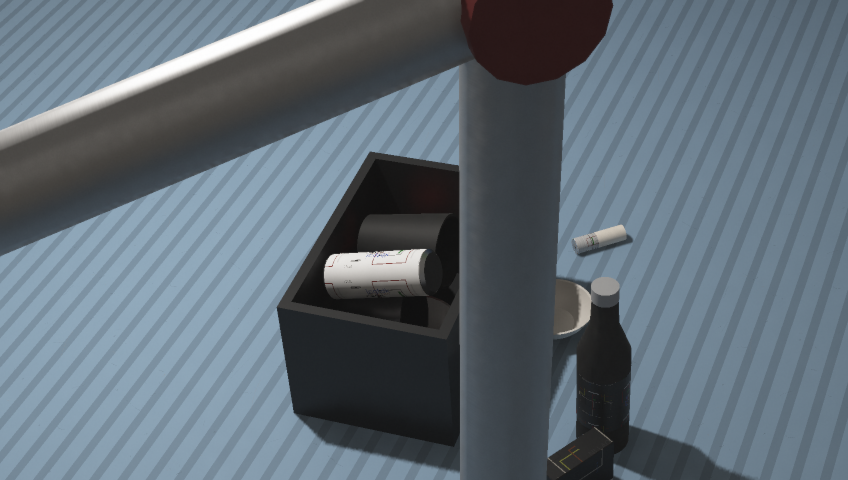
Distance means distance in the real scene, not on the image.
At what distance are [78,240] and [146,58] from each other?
0.449 metres

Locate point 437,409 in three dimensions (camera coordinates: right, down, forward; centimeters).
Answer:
(1.5, 19.1, 175.8)

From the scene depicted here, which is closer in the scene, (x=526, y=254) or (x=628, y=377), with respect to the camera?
(x=526, y=254)

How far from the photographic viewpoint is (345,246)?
1.887m

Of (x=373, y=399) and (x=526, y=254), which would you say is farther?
(x=373, y=399)

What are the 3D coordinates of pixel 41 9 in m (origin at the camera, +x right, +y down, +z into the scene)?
(-0.639, -0.385, 2.602)

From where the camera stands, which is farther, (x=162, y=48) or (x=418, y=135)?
(x=162, y=48)

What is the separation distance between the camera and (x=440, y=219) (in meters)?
1.833

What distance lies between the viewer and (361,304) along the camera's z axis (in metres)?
1.818

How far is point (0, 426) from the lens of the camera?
6.099 ft

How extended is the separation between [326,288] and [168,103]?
850 mm

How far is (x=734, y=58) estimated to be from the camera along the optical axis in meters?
2.367

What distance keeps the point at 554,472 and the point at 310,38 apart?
2.663 ft

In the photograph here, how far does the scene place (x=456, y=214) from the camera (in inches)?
76.97

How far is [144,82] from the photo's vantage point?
979 millimetres

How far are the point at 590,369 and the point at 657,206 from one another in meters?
0.478

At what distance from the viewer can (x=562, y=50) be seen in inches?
39.20
